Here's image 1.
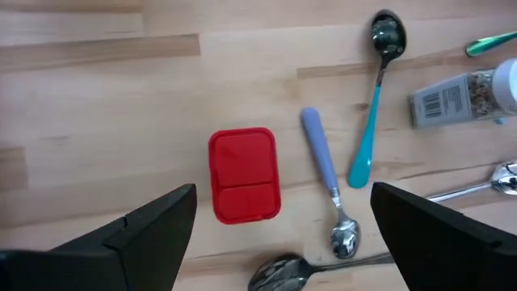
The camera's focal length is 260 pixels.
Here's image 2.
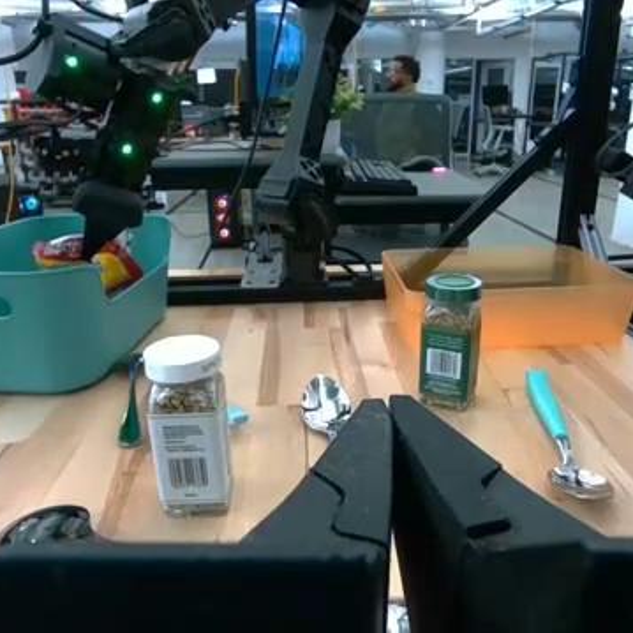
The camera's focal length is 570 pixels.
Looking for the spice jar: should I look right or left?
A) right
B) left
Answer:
B
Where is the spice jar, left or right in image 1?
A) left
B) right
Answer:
B
